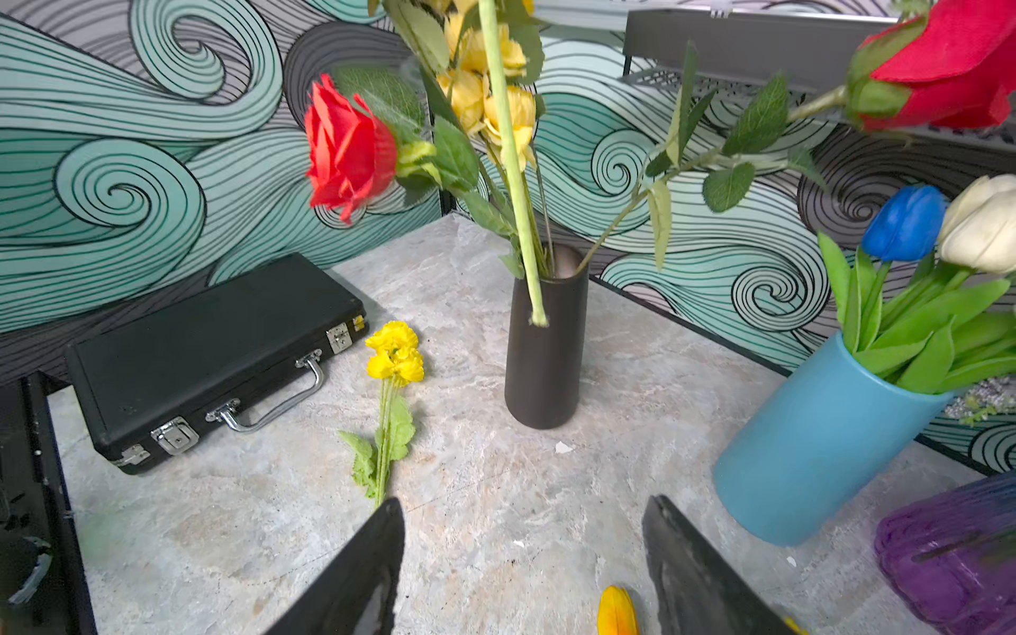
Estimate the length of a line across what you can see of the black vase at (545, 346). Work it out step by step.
Actual size ~ 8.4 cm
Endpoints: (508, 343), (582, 350)
Apparent size = sqrt((582 - 508)**2 + (350 - 343)**2) = 74 px
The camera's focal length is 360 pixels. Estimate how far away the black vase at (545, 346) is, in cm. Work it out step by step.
Depth = focal length * actual size / apparent size = 360 * 8.4 / 74 = 40.9 cm
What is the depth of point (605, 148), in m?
0.61
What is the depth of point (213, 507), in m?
0.38
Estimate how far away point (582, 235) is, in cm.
71.9
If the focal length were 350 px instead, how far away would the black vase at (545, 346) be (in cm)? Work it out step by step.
Depth = focal length * actual size / apparent size = 350 * 8.4 / 74 = 39.7 cm
